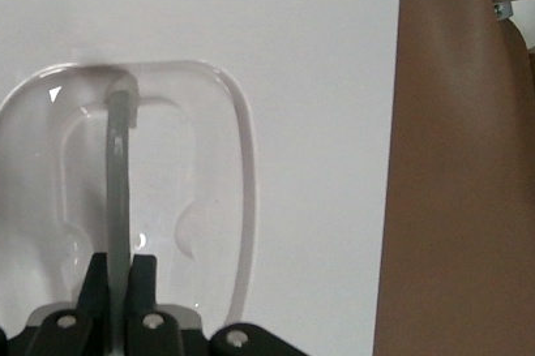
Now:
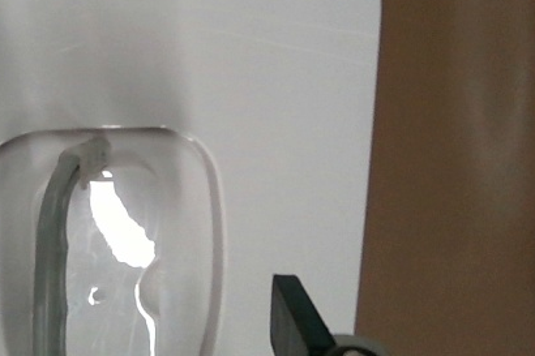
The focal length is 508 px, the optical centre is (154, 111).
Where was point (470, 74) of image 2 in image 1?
[426, 2]
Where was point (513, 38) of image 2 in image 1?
out of view
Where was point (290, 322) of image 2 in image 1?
on the gripper
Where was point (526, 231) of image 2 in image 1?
[505, 145]
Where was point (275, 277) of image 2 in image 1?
on the gripper
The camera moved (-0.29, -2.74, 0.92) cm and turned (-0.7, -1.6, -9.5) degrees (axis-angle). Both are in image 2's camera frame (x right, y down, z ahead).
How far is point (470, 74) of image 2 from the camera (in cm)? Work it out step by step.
In image 1: (426, 2)
Lens distortion: small
With the camera's turn undone = (426, 2) rotated by (0.7, 1.6, 9.5) degrees = (460, 42)
Parallax in y = 42 − 74 = -32 px
Pixels from centre = 42 − 111 = -69 px
Depth = (focal length × move down − pixels from centre × move ahead) ÷ parallax = (508 × (-2.74) − (-69) × 0.92) ÷ (-32) = (-1391.92 − (-63.48)) ÷ (-32) = -1328.44 ÷ (-32) = 41.5 cm
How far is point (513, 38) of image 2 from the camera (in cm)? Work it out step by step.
In image 1: out of view, so can't triangulate
Estimated depth ≈ 41.3 cm
